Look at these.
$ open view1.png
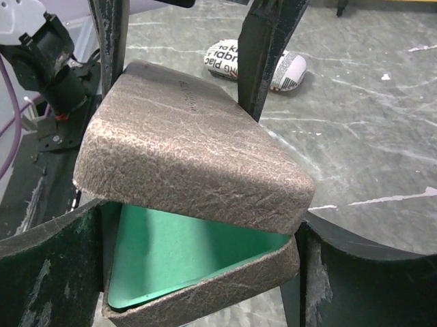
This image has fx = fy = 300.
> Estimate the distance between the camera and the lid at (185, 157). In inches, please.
2.8 inches
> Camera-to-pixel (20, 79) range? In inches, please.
15.8 inches
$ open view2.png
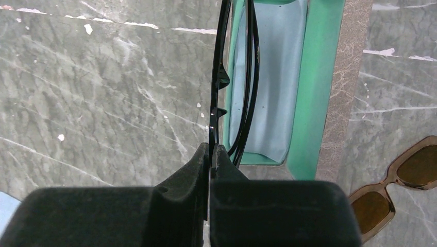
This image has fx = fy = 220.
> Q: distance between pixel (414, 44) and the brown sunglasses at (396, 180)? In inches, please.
5.4 inches
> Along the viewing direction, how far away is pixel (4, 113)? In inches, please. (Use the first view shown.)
20.5 inches
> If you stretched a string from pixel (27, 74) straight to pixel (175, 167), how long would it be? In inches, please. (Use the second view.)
6.6 inches
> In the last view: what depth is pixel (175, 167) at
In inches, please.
9.5 inches
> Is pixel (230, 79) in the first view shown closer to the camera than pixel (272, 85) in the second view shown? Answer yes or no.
No
